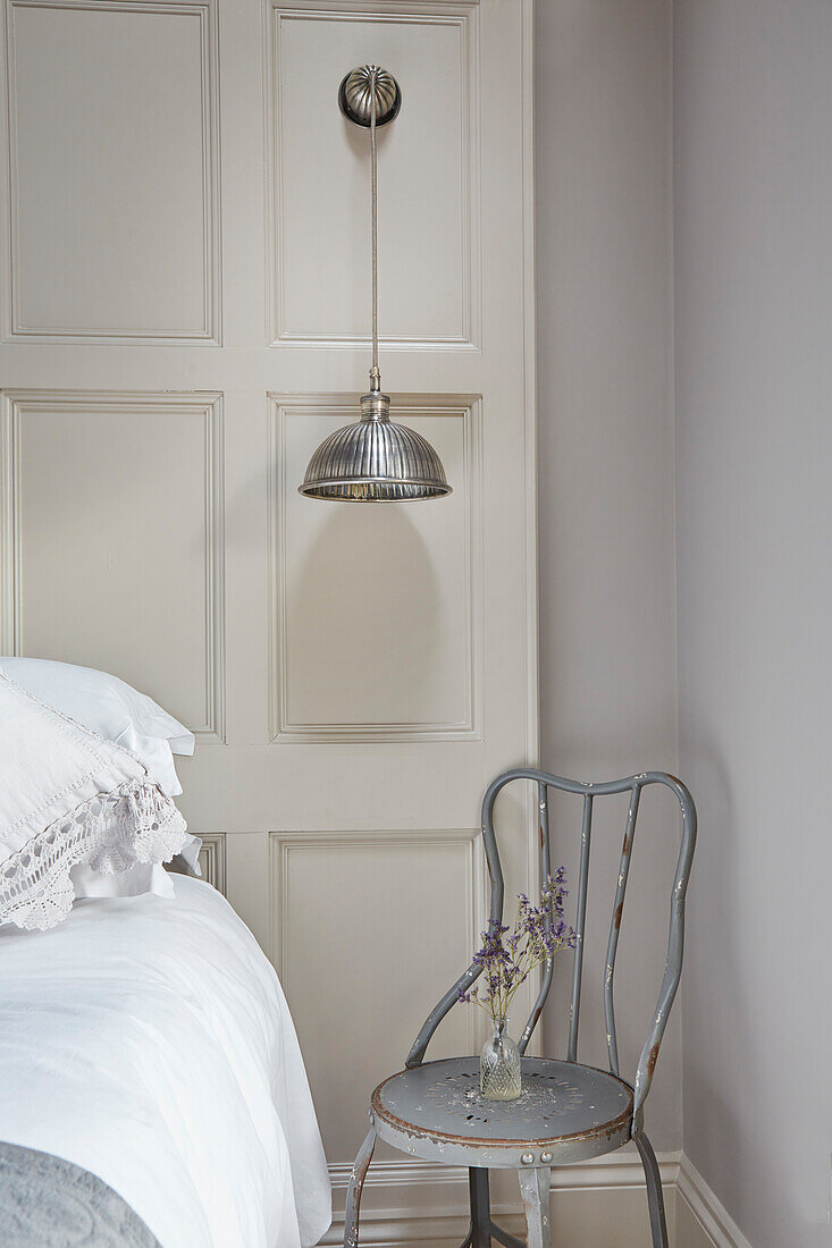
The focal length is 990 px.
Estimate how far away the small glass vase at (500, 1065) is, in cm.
148.3
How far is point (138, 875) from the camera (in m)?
1.33
